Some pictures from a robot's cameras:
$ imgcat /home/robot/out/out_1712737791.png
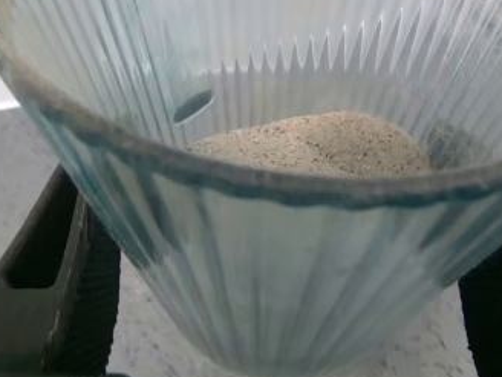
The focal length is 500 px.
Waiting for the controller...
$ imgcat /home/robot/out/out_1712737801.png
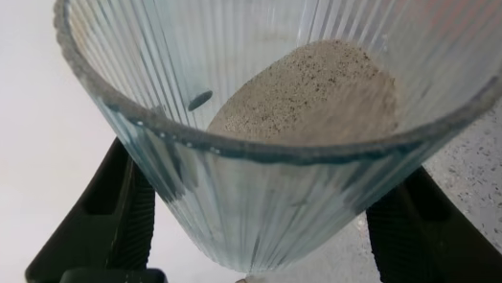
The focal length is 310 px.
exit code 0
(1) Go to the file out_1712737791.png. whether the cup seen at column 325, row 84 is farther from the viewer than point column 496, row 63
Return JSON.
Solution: {"answer": true}
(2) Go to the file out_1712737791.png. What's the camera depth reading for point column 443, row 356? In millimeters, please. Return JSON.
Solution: {"answer_mm": 236}
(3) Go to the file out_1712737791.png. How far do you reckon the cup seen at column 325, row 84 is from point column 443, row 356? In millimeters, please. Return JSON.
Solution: {"answer_mm": 155}
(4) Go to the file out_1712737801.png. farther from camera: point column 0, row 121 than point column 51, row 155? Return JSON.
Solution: {"answer": false}
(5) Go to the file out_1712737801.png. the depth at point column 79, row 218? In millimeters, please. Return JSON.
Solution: {"answer_mm": 74}
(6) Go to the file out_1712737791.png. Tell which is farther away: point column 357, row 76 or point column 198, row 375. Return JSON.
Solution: {"answer": "point column 198, row 375"}
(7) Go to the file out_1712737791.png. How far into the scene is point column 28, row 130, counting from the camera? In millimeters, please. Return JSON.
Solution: {"answer_mm": 377}
